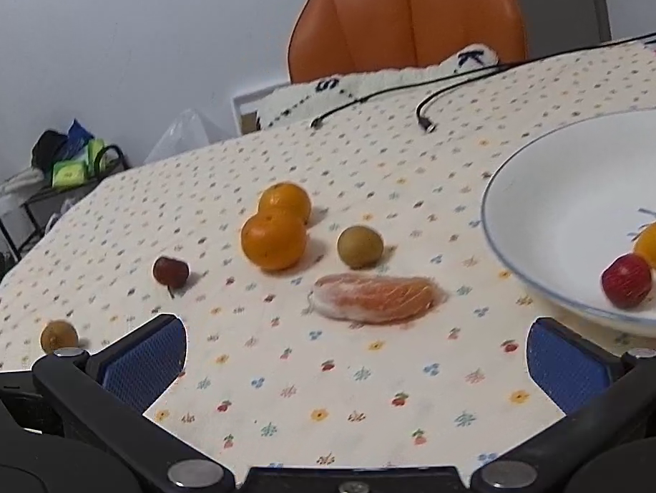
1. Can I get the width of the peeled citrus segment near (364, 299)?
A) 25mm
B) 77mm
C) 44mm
A)
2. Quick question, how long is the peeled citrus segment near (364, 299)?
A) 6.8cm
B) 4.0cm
A)
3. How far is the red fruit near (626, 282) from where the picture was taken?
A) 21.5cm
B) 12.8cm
A)
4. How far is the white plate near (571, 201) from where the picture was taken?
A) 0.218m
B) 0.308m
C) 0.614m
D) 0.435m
B)
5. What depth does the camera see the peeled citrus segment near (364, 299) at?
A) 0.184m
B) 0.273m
B)
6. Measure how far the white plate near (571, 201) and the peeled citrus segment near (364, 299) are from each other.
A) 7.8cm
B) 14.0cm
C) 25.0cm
B)
